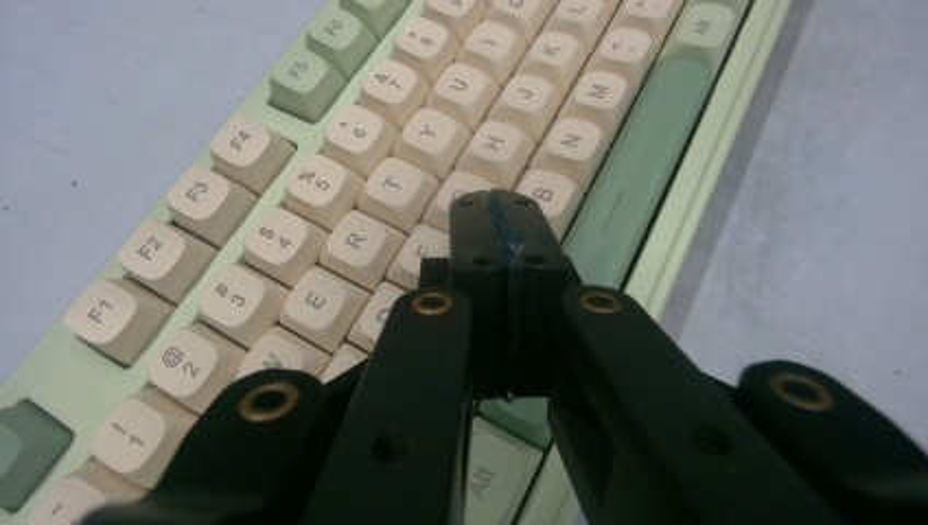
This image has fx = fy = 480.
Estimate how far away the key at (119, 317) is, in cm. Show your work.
Physical span ≈ 2.0 cm
Endpoints: (84, 294), (151, 338)
Span in the image = √((151 − 84)² + (338 − 294)²) = 80 px
Distance = focal length × physical span ÷ span in the image = 480 × 2.0 ÷ 80 = 12.0 cm
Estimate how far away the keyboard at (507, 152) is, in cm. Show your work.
Physical span ≈ 20.6 cm
Endpoints: (69, 308), (764, 61)
Span in the image = √((764 − 69)² + (308 − 61)²) = 738 px
Distance = focal length × physical span ÷ span in the image = 480 × 20.6 ÷ 738 = 13.4 cm
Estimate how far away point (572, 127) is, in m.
0.132
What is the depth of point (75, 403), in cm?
11.9
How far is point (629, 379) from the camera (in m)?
0.061
